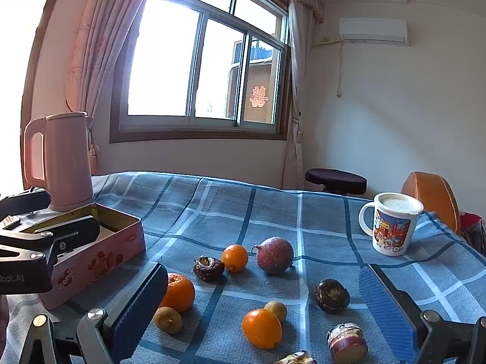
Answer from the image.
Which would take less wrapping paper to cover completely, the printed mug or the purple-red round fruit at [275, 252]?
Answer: the purple-red round fruit
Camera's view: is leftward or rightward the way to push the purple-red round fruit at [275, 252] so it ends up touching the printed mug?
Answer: rightward
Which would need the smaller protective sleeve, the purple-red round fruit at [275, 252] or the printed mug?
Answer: the purple-red round fruit
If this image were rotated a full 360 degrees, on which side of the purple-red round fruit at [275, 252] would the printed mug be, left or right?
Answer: right
